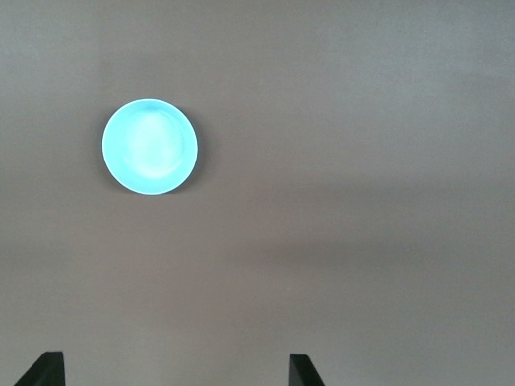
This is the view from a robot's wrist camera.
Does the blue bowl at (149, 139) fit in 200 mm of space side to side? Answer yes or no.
yes

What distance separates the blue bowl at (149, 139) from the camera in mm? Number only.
517

